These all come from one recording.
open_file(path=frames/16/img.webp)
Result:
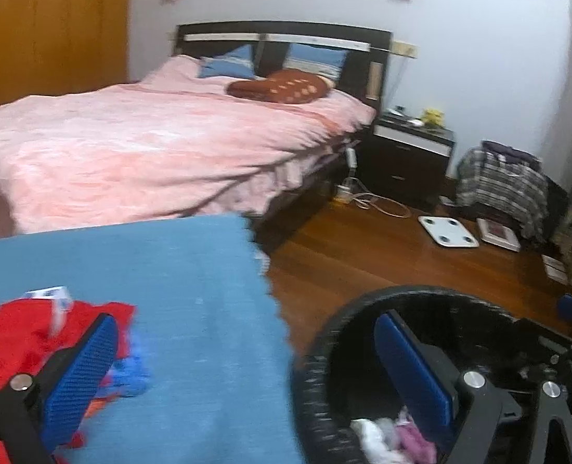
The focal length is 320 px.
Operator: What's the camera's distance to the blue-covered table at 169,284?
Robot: 38 cm
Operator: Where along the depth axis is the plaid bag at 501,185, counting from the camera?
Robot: 158 cm
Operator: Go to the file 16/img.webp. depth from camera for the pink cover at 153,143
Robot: 78 cm
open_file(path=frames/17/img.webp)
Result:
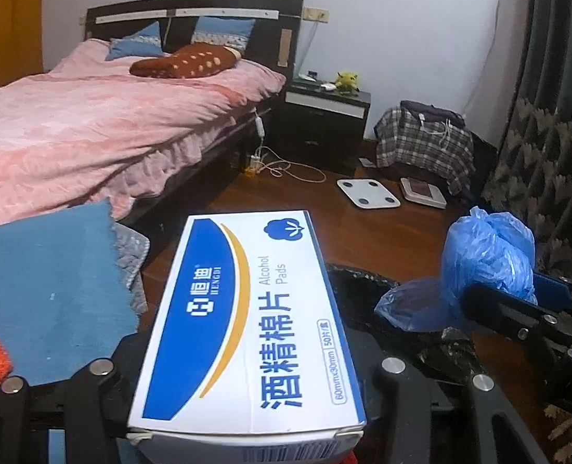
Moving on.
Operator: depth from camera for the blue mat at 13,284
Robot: 29 cm
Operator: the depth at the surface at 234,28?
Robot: 171 cm
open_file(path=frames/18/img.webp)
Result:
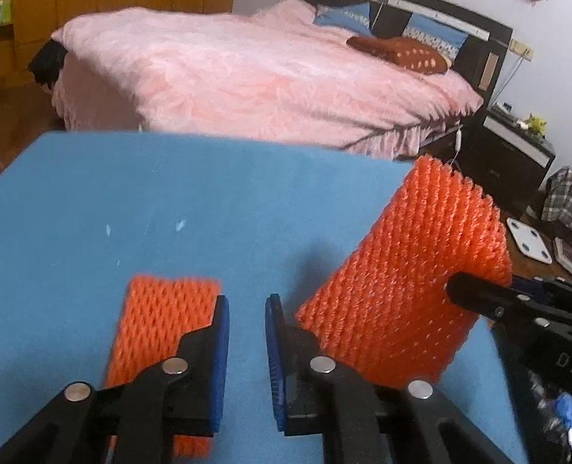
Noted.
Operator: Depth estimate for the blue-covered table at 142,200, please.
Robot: 30 cm
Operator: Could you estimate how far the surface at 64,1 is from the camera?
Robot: 162 cm
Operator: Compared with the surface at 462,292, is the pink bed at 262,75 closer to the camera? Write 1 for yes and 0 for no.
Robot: 0
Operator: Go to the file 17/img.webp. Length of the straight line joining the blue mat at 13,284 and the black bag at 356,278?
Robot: 44 cm
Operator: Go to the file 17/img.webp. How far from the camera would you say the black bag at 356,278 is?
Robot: 39 cm
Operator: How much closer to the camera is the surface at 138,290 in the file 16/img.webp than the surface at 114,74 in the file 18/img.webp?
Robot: 21 cm
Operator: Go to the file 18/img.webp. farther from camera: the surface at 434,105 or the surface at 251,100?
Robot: The surface at 434,105
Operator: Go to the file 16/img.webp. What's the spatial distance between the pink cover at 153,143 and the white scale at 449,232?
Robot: 153 cm
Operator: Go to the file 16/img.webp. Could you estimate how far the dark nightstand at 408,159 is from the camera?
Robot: 172 cm
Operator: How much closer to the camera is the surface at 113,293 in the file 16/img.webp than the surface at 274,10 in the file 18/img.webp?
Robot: 167 cm
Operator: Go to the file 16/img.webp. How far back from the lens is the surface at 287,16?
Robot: 199 cm
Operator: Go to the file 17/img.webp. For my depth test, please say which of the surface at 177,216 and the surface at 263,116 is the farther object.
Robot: The surface at 263,116
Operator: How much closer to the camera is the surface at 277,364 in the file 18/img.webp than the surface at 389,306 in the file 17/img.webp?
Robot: 9 cm
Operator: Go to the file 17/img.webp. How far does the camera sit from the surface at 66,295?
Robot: 30 cm
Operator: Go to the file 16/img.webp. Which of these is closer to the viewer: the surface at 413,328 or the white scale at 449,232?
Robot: The surface at 413,328
